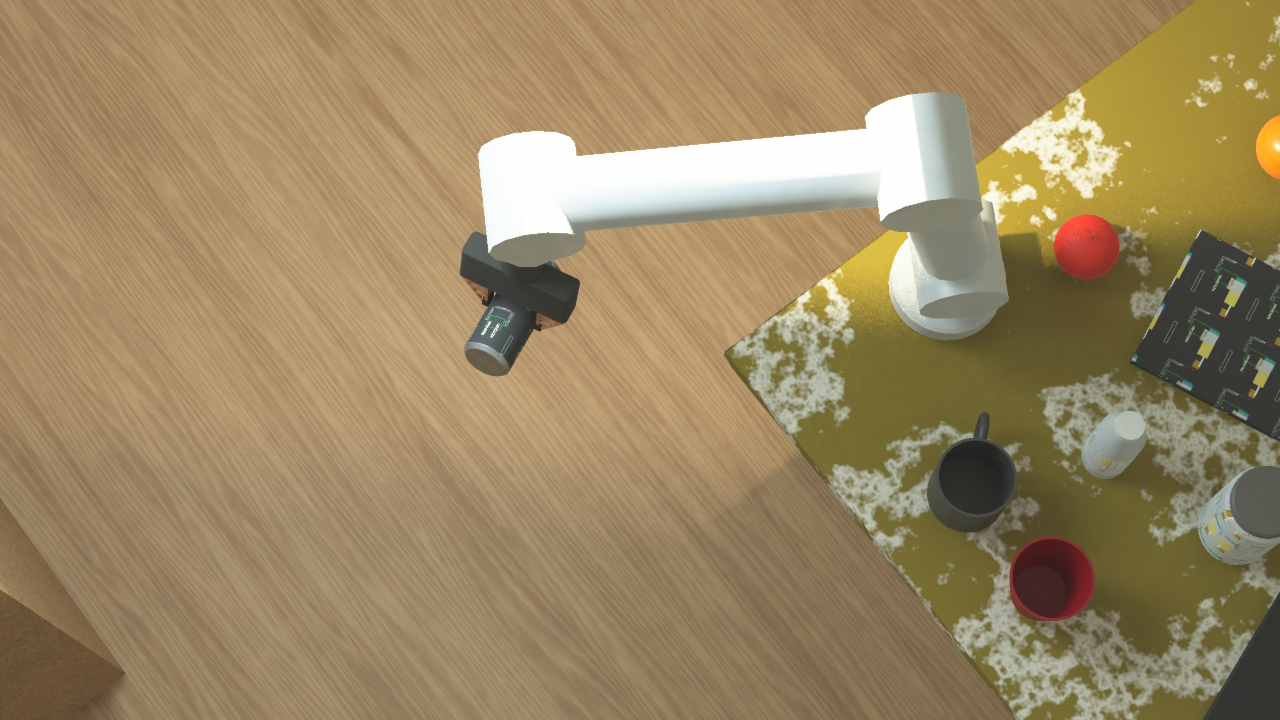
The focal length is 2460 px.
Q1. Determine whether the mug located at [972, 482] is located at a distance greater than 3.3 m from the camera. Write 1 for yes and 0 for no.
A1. 0

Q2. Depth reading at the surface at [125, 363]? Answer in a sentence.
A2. I'd say 3.33 m.

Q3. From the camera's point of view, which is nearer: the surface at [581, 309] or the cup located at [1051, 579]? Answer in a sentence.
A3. The cup located at [1051, 579] is closer to the camera.

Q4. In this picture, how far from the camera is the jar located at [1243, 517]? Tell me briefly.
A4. Estimated at 2.45 m.

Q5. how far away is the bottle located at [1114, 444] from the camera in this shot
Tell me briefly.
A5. Estimated at 2.50 m.

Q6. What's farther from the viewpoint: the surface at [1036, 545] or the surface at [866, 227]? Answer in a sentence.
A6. It would be the surface at [866, 227].

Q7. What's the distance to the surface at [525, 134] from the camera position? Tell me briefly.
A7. 2.34 m or so.

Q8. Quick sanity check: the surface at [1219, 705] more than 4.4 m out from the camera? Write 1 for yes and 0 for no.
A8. 0

